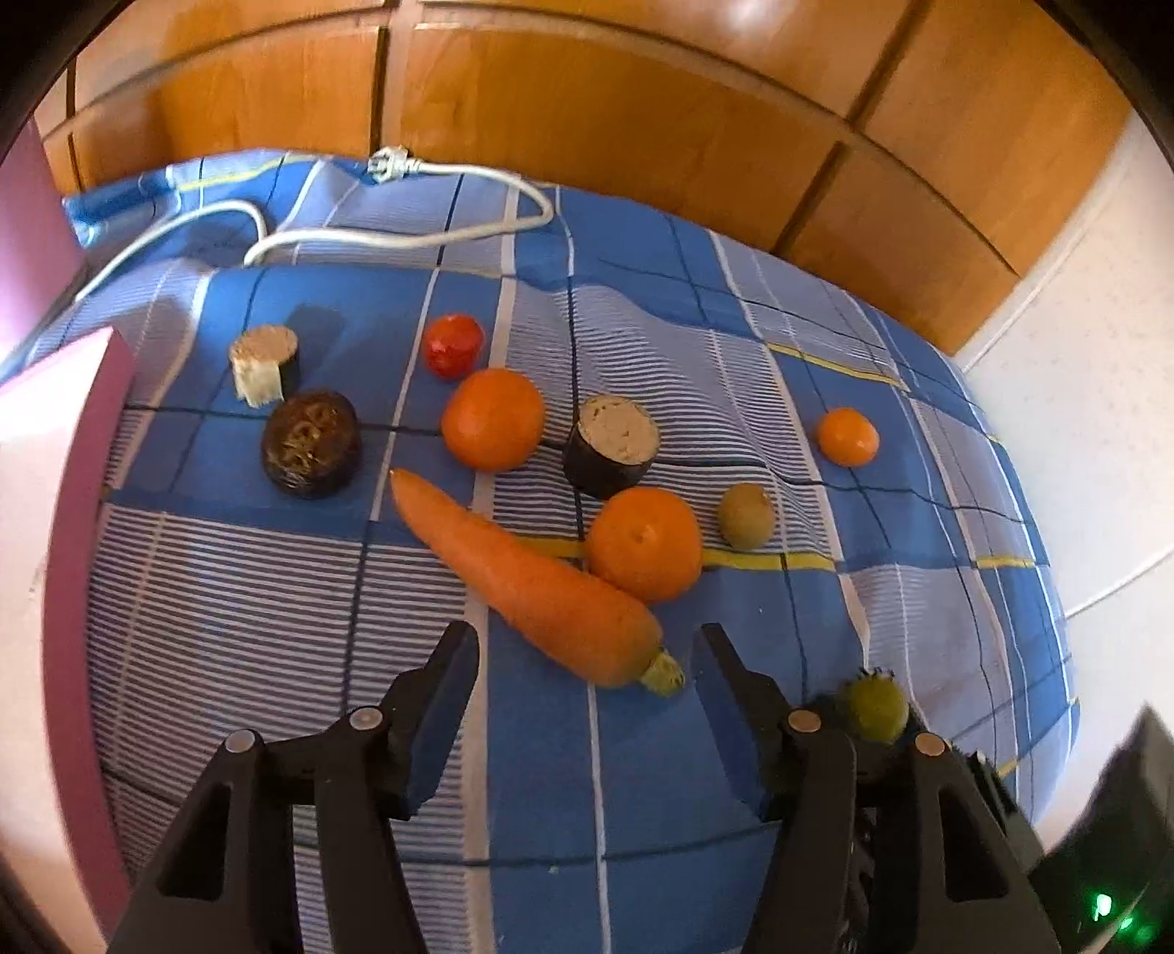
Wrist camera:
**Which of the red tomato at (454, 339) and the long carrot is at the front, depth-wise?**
Looks like the long carrot.

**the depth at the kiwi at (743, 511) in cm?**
The kiwi at (743, 511) sits about 17 cm away.

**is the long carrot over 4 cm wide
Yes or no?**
no

